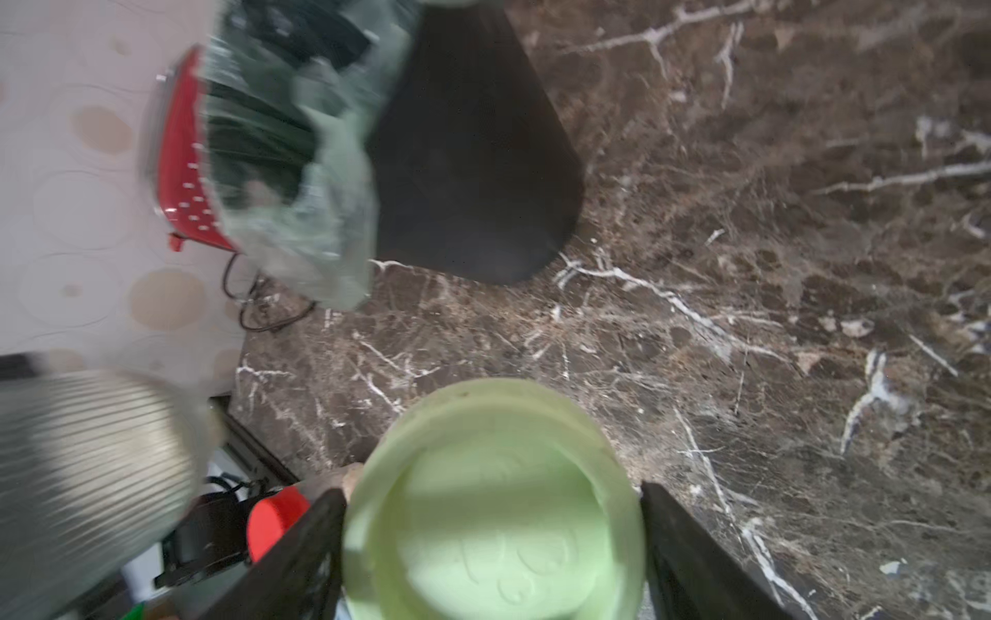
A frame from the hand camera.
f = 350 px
Sideways and up-down adjustment to point the claw at the pale green lid? (in cm) Answer in JSON. Use signs: + is right and down. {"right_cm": -0.1, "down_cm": 0.6}
